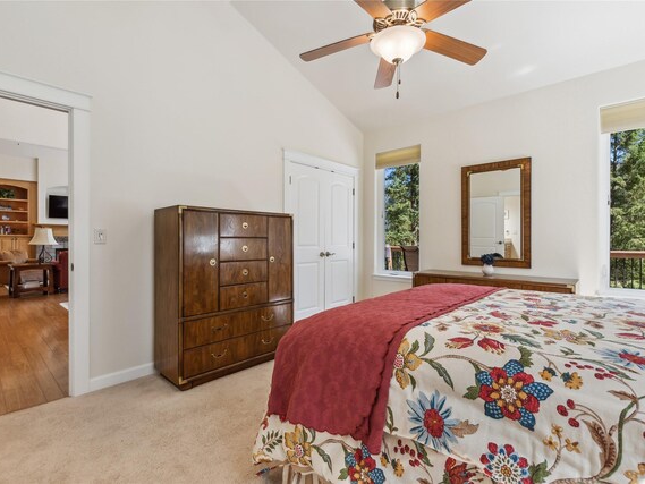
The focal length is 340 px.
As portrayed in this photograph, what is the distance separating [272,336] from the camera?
9.88ft

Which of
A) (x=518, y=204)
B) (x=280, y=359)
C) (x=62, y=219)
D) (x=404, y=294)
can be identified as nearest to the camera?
(x=280, y=359)

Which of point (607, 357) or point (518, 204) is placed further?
point (518, 204)

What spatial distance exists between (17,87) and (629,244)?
15.8 feet

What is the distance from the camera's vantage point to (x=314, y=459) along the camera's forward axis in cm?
122

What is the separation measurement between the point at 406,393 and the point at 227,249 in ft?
6.49

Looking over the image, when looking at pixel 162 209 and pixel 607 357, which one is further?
pixel 162 209

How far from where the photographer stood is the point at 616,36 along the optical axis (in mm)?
2528

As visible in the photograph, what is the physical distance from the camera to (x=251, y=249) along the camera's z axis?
284 cm

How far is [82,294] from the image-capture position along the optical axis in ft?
8.07

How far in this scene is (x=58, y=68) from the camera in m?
2.38

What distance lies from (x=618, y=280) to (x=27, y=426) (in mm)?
4540

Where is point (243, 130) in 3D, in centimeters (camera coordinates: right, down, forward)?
(-79, -111, 340)

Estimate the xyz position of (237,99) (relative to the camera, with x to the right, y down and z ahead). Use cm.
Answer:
(-83, -140, 335)

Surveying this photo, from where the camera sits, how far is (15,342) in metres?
3.49

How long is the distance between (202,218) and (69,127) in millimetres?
1070

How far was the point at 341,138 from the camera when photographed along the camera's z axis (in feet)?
14.5

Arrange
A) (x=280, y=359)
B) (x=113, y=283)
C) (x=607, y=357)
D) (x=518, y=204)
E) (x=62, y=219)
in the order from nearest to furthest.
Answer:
(x=607, y=357) < (x=280, y=359) < (x=113, y=283) < (x=518, y=204) < (x=62, y=219)

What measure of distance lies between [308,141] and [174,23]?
1695 millimetres

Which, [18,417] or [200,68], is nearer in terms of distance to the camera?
[18,417]

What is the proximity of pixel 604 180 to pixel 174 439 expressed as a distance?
3.89m

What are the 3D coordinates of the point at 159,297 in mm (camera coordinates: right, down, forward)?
(-1291, 442, 2736)

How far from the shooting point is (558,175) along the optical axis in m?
3.10
